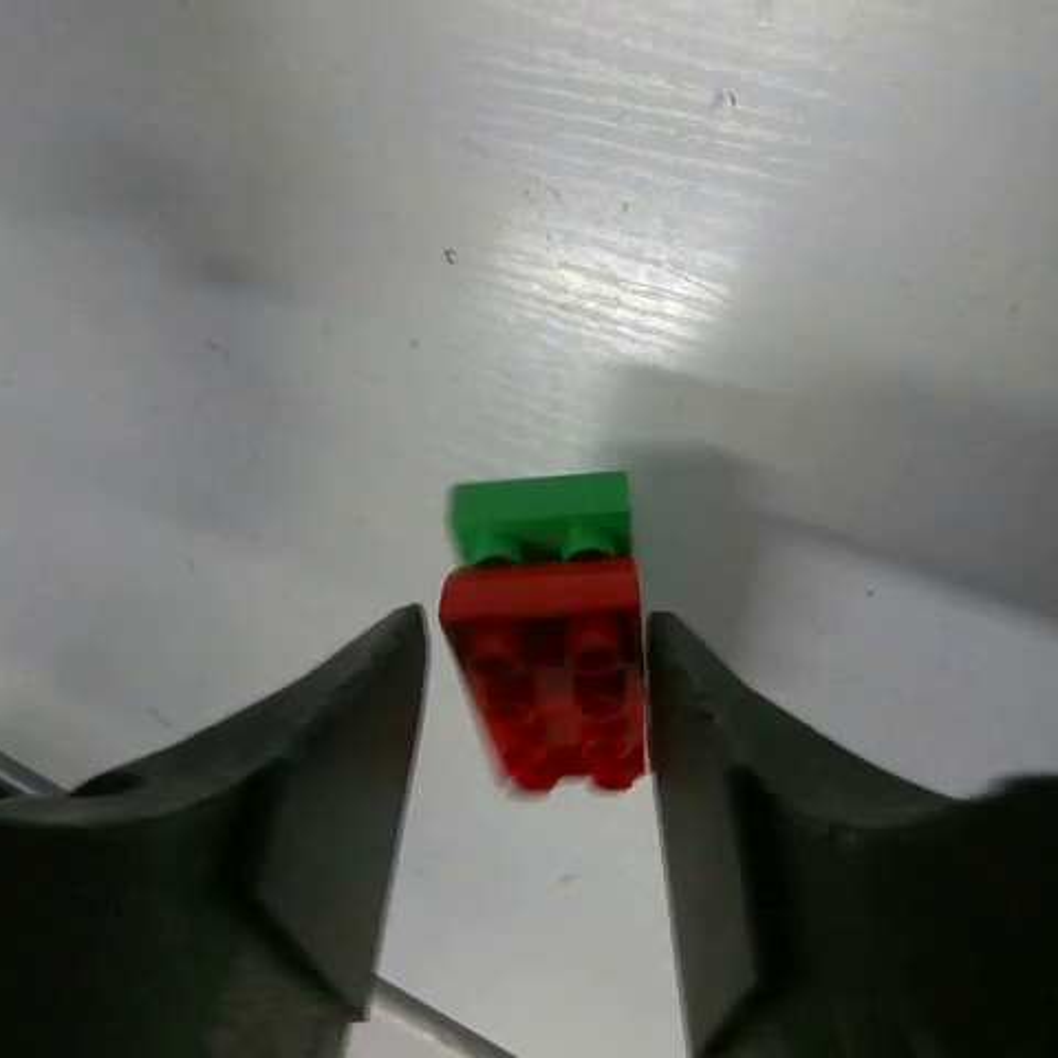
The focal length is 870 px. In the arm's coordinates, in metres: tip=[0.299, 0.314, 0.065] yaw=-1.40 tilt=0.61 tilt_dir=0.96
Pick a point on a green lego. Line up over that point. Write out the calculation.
Green lego: at (525, 519)
Spot straight below the gripper: (533, 632)
Gap right in the image ≈ -0.001 m
Gap up in the image ≈ 0.022 m
Image right, in the arm's axes = (cos(yaw), sin(yaw)) = (cos(-1.40), sin(-1.40)) = (0.170, -0.985)
Image up, in the arm's axes = (-sin(yaw), cos(yaw)) = (0.985, 0.170)
Move = gap right × image right + gap up × image up = -0.001 × (0.170, -0.985) + 0.022 × (0.985, 0.170) = (0.021, 0.005) m
Target = tip + move = (0.299, 0.314) + (0.021, 0.005) = (0.320, 0.319) m
Length of the move = √(0.021² + 0.005²) = 0.022 m
Lined up before moving (within 0.02 m)? 0.022 ≥ 0.02, so no
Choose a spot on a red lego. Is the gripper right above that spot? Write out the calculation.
Red lego: at (543, 638)
Spot straight below the gripper: (533, 632)
Gap right in the image ≈ 0.004 m
Gap up in the image ≈ 0.003 m
Image right, in the arm's axes = (cos(yaw), sin(yaw)) = (cos(-1.40), sin(-1.40)) = (0.170, -0.985)
Image up, in the arm's axes = (-sin(yaw), cos(yaw)) = (0.985, 0.170)
Move = gap right × image right + gap up × image up = 0.004 × (0.170, -0.985) + 0.003 × (0.985, 0.170) = (0.004, -0.003) m
Target = tip + move = (0.299, 0.314) + (0.004, -0.003) = (0.303, 0.311) m
Length of the move = √(0.004² + (-0.003)²) = 0.005 m
Lined up (within 0.02 m)? 0.005 < 0.02, so yes
